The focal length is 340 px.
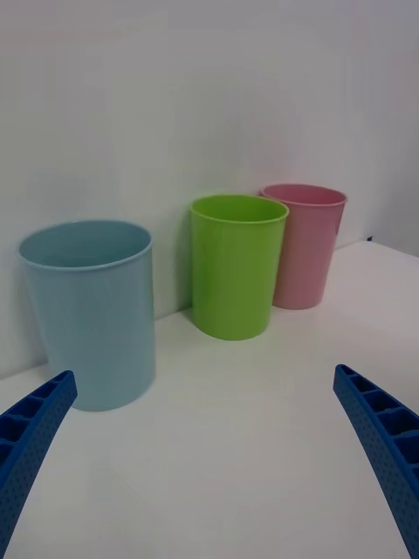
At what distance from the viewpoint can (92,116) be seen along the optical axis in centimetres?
45.8

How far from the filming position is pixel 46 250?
0.463 m

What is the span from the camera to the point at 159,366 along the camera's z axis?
1.820 feet

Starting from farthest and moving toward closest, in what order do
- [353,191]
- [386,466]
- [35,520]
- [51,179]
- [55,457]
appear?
[353,191] > [51,179] > [55,457] > [35,520] > [386,466]

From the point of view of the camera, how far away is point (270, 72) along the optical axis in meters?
0.596

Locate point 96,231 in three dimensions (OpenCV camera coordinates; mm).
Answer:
(-163, -73, 499)

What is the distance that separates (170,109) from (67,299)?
0.328m

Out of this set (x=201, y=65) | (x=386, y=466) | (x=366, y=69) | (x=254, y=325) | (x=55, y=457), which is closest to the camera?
(x=386, y=466)

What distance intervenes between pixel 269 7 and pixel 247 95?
0.130 meters

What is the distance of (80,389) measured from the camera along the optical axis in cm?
44.9

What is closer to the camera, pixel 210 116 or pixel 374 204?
pixel 210 116

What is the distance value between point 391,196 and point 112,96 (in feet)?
2.972

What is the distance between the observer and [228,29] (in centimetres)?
52.1

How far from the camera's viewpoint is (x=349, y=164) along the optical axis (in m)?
0.849

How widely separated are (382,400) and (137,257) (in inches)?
12.25

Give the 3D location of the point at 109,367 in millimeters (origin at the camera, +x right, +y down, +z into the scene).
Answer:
(-126, 109, 436)

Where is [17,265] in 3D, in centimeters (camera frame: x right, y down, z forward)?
(-26.4, -2.3, 47.3)

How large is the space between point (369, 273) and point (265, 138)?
17.38 inches

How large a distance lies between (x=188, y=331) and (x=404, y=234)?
96.8cm

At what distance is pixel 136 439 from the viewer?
435mm

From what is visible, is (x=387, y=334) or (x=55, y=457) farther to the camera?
(x=387, y=334)

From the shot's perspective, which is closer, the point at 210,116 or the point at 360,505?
the point at 360,505

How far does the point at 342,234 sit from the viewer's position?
969 mm
